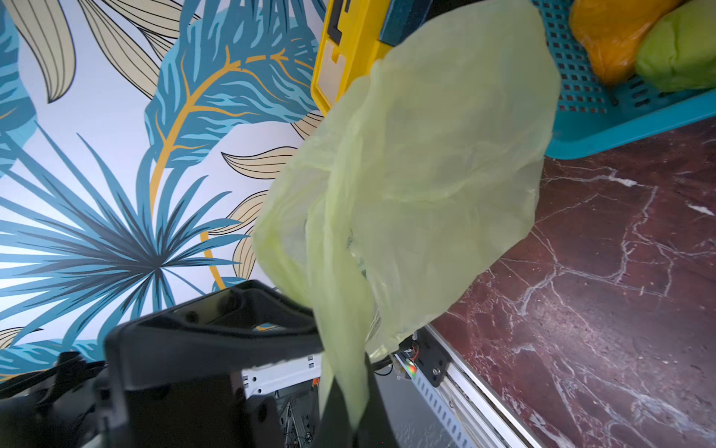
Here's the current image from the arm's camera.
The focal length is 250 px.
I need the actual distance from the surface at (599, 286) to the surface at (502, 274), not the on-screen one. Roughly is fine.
Best guess: 10 centimeters.

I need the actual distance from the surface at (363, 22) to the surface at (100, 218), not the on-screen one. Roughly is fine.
Best guess: 55 centimeters.

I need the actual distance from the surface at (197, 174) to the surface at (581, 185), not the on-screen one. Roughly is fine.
Best guess: 62 centimeters.

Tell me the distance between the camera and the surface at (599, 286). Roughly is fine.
Depth: 27 centimeters.

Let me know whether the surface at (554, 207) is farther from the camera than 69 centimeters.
No.

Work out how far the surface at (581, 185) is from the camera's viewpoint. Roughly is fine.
Around 28 centimeters.

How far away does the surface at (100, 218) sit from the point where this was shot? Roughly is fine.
I'd say 46 centimeters.

